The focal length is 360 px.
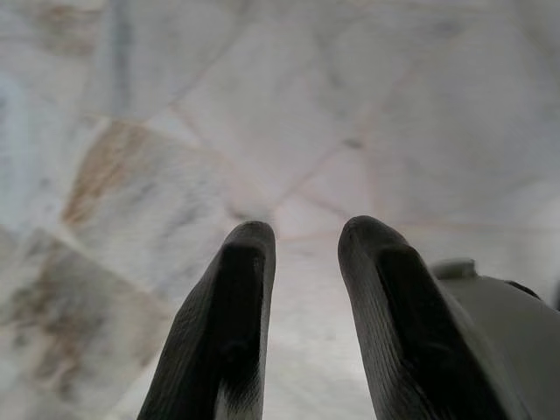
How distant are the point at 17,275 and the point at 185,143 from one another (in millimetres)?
549

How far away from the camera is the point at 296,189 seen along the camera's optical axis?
681 mm

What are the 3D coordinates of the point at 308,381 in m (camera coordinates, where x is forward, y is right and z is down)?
(0.665, 0.049, 0.321)

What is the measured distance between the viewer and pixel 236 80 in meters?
0.775

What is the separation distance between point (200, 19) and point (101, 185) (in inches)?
17.43

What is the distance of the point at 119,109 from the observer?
2.691 ft

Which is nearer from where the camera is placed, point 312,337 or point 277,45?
point 312,337

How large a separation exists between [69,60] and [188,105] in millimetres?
343

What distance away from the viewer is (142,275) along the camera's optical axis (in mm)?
790

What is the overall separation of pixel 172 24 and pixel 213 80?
174mm

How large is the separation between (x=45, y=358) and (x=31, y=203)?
37.7 cm

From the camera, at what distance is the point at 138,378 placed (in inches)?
31.19

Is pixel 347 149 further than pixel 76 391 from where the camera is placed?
No

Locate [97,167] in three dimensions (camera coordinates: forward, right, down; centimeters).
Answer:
(82.5, -43.1, -10.1)

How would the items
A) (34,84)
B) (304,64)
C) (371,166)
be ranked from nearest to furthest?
(371,166) < (304,64) < (34,84)

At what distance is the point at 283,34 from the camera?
30.24 inches

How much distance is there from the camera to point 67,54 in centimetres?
86.0

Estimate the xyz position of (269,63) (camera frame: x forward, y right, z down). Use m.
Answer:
(0.766, -0.029, -0.319)

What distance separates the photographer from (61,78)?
0.861 meters

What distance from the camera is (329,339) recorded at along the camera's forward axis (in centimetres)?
65.4

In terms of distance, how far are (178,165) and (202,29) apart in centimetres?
31.6

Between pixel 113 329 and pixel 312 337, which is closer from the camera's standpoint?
pixel 312 337

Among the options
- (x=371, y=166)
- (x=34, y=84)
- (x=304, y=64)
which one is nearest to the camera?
(x=371, y=166)
